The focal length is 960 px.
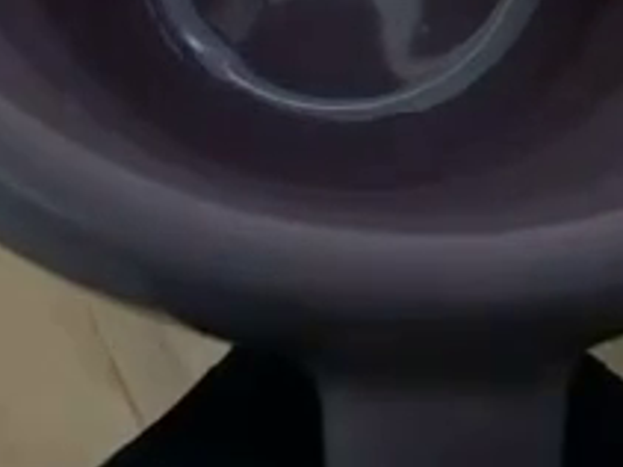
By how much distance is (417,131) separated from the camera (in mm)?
139

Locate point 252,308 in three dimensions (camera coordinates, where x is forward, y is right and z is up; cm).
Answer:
(5.2, -0.3, -0.4)

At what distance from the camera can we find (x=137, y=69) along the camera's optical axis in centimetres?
13.3

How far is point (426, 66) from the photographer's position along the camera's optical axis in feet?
0.464

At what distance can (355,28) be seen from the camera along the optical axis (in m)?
0.141

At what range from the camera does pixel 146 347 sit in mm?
315

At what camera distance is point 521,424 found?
0.056 metres

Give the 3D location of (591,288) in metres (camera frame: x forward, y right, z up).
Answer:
(0.051, 0.015, -0.003)

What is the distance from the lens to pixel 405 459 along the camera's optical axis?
56 millimetres

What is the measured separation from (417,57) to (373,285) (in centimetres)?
9.7

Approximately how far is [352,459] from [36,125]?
1.02 inches

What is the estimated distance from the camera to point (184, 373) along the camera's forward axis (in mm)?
311

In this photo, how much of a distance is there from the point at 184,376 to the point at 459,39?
0.196 m

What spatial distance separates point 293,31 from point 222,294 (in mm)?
96

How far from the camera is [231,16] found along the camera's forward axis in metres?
0.142

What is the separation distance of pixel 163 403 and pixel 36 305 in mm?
56

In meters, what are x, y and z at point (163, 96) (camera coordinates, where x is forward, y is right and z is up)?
(0.134, -0.021, 0.019)
